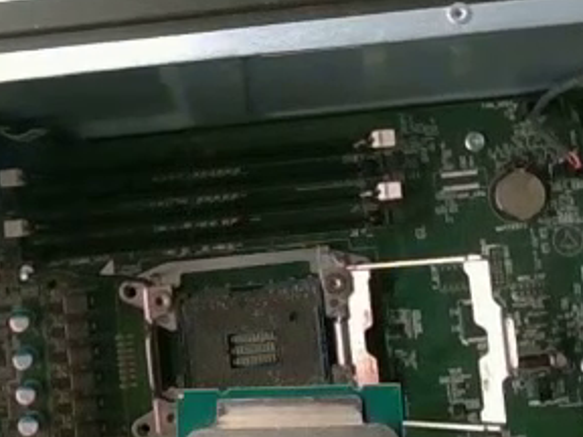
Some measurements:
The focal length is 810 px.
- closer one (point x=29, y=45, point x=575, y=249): point x=29, y=45
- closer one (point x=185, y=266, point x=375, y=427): point x=375, y=427
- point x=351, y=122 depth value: 328 millimetres
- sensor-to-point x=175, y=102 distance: 288 millimetres
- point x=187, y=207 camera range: 326 millimetres
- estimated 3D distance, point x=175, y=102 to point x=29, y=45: 110 millimetres
